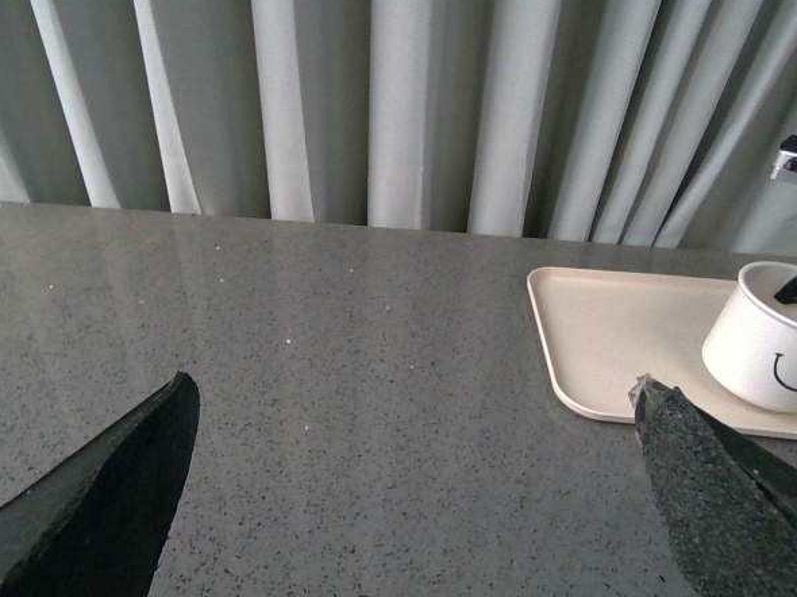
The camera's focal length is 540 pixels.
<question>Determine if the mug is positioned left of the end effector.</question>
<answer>no</answer>
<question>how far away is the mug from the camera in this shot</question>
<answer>The camera sees the mug at a depth of 41.4 cm.</answer>
